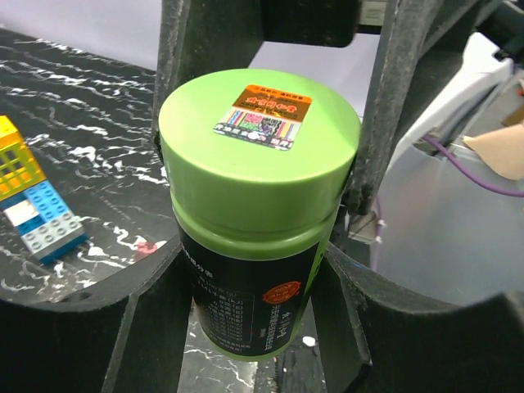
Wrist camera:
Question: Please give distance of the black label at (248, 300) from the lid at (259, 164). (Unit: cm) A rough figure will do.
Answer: 5 centimeters

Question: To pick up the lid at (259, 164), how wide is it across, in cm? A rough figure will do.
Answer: 4 centimeters

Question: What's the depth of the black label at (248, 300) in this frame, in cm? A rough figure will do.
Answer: 10 centimeters

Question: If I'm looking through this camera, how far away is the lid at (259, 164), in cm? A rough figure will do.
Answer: 7 centimeters

